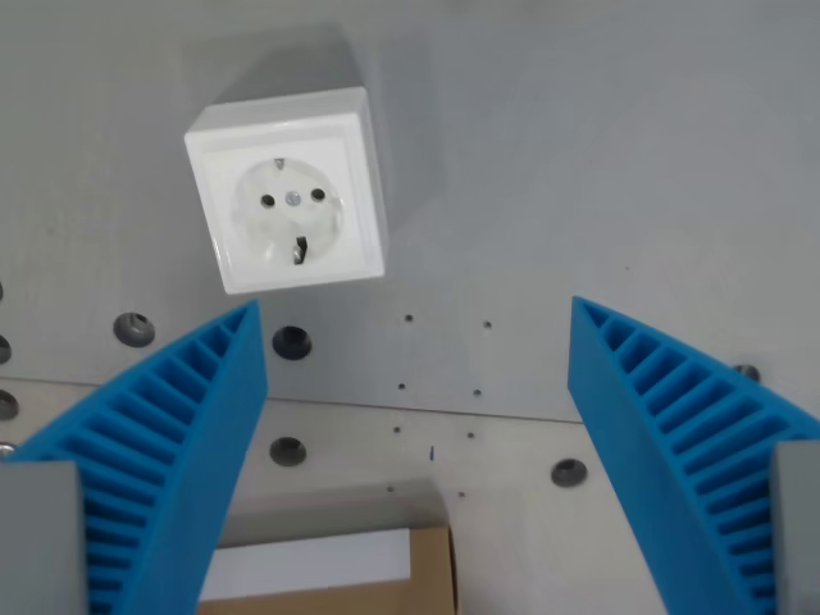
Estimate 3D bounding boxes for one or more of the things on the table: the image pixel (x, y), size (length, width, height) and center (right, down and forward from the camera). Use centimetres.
1. white power socket: [288, 186]; [6.2, 6.2, 5.1]; [-4.2, -4.7, 29.8] cm

